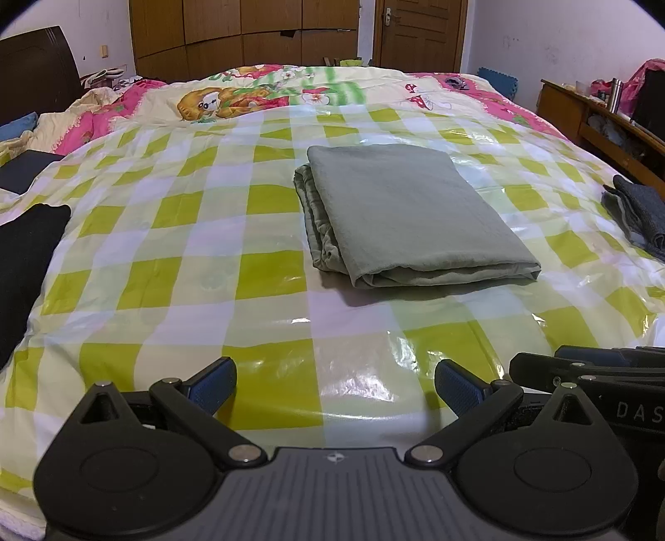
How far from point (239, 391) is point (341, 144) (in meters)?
0.397

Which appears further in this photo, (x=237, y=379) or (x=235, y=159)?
(x=235, y=159)

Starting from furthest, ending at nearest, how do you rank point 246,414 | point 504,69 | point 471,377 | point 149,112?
1. point 504,69
2. point 149,112
3. point 246,414
4. point 471,377

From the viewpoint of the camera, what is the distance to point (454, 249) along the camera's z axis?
236 millimetres

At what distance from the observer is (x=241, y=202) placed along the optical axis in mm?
314

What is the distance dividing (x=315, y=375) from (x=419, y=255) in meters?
0.115

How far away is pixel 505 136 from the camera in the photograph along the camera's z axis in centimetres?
51.1

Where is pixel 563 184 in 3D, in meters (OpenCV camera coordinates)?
(0.399, -0.182, 0.409)

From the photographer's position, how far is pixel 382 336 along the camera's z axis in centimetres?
18.5

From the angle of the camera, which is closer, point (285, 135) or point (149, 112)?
point (285, 135)

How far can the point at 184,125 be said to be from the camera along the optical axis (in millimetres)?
606

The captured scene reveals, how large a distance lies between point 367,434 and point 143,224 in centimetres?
30.7

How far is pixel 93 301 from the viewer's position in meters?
0.219

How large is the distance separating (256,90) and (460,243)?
2.343ft

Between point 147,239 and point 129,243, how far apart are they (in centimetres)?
2.2

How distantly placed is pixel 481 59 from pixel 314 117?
2.811 meters

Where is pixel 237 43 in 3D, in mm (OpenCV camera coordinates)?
(-699, -1744, 1609)

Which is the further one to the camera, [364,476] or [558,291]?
[558,291]

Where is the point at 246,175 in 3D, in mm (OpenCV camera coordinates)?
(-107, -137, 348)

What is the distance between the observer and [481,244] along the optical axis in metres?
0.250

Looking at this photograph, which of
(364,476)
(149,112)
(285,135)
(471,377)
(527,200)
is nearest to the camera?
(364,476)

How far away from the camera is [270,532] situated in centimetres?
3.8

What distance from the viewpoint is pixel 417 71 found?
7.827 feet
